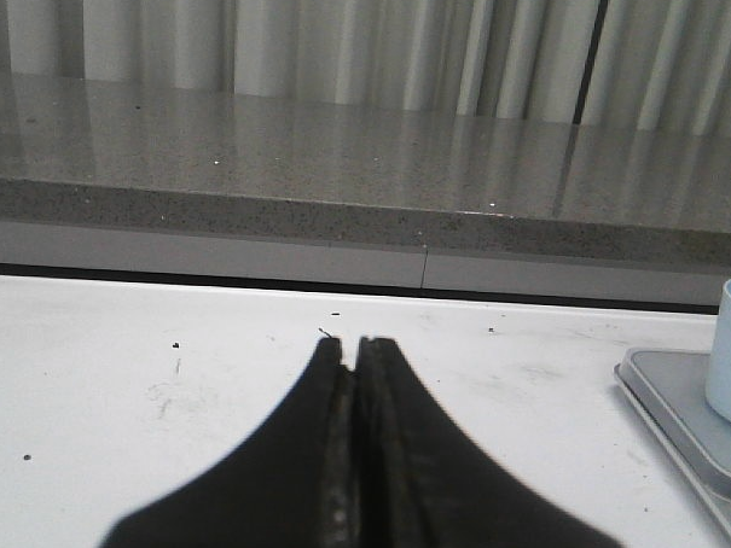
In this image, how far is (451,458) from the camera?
0.243ft

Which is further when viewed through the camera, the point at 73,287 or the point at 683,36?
the point at 683,36

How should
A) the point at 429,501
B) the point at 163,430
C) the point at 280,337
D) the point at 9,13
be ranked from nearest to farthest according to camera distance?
1. the point at 429,501
2. the point at 163,430
3. the point at 280,337
4. the point at 9,13

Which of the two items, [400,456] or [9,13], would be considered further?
[9,13]

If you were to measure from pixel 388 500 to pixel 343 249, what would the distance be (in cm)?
52.1

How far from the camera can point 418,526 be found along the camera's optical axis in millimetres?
62

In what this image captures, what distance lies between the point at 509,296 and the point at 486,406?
199 millimetres

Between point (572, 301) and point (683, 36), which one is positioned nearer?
point (572, 301)

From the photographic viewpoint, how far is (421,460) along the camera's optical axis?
73 millimetres

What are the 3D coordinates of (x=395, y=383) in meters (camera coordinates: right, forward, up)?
(0.005, 0.097, -0.018)

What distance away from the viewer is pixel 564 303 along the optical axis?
635mm

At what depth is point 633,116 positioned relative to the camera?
121.5 cm

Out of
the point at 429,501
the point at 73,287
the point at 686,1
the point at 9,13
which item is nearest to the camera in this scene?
the point at 429,501

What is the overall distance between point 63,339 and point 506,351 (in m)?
0.369

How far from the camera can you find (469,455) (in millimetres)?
75

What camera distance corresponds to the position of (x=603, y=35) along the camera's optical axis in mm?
1133

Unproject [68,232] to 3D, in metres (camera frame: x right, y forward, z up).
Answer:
(-0.283, 0.567, 0.040)

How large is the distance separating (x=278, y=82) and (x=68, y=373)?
816 mm

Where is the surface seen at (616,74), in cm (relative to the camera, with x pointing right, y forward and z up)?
(50.2, 117.5, 39.9)

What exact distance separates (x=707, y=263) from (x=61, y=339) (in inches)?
23.88

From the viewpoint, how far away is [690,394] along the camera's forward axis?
42.3 centimetres

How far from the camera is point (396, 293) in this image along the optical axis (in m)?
0.620

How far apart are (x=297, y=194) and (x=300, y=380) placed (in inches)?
19.22
